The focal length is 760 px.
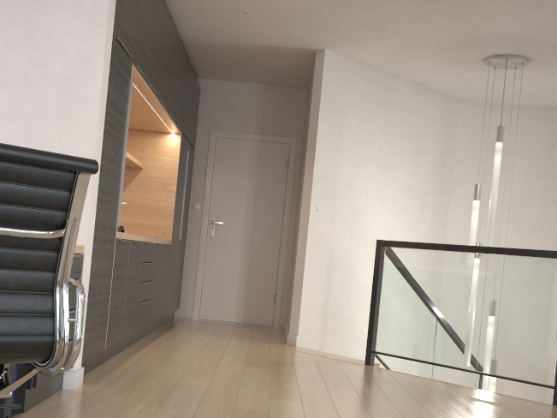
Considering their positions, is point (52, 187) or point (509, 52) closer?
point (52, 187)

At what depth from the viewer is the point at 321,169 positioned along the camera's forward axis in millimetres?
7000

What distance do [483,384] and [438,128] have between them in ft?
9.46

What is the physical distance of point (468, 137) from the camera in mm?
8573

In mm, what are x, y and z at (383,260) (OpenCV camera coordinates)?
(837, 415, 6089)

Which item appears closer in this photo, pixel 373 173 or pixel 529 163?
pixel 373 173

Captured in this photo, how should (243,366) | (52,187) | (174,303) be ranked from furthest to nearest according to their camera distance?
1. (174,303)
2. (243,366)
3. (52,187)

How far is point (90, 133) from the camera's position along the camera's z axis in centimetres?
393

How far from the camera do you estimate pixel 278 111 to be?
857cm

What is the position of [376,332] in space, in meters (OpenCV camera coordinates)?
(0.78, 0.99, 6.05)

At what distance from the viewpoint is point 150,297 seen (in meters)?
6.22

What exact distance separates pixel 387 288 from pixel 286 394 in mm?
1902

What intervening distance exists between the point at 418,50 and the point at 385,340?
8.47ft

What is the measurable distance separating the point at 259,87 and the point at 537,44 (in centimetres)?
321

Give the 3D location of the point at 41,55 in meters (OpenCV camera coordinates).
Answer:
(-1.24, -0.80, 3.95)

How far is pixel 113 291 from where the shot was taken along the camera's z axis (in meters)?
4.70

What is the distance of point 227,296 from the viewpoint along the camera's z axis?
8.43m

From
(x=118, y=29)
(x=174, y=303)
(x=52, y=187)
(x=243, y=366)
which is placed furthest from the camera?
(x=174, y=303)

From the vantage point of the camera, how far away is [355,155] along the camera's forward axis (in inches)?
289

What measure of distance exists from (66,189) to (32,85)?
2.16 metres

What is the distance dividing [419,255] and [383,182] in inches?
76.3

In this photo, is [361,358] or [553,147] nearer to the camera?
[361,358]

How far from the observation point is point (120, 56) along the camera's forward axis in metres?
4.35
